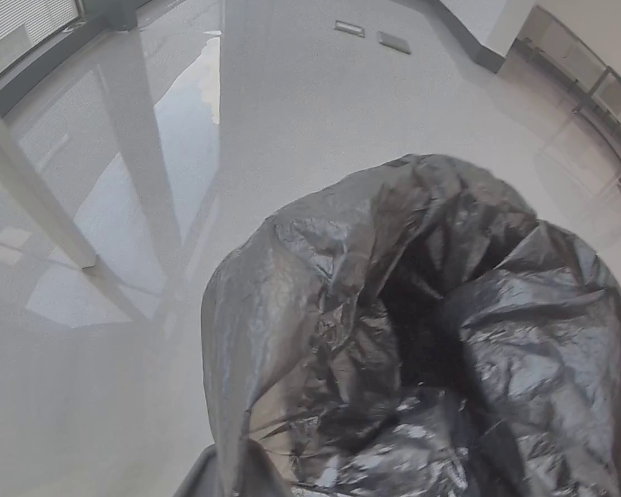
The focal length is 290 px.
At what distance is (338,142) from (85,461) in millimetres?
641

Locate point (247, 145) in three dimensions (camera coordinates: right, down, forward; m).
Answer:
(-0.104, -0.184, 0.497)

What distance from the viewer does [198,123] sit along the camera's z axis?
50.0cm

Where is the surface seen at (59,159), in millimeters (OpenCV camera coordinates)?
(-431, -183, 385)

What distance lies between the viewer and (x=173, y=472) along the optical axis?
22.8 cm

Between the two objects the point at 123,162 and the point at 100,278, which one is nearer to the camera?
the point at 100,278

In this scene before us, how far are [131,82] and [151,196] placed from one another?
371 mm

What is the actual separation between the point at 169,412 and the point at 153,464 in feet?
0.205

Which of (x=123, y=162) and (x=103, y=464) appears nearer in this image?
(x=103, y=464)

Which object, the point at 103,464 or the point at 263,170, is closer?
the point at 103,464

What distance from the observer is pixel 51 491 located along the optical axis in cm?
16.1

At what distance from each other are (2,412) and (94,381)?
0.464 ft

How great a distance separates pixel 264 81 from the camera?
62.3 cm

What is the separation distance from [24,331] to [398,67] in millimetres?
1111

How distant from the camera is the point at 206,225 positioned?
15.47 inches

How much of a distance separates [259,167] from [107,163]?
26.2 centimetres

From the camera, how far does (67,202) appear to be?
0.349 metres

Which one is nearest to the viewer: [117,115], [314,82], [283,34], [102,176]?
[102,176]

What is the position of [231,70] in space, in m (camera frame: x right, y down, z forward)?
(-0.162, -0.430, 0.626)

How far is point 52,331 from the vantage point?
0.836ft

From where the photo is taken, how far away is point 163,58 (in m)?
0.611

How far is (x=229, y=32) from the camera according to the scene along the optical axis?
0.751m

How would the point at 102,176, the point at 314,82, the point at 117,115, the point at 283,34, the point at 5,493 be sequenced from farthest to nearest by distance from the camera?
1. the point at 283,34
2. the point at 314,82
3. the point at 117,115
4. the point at 102,176
5. the point at 5,493
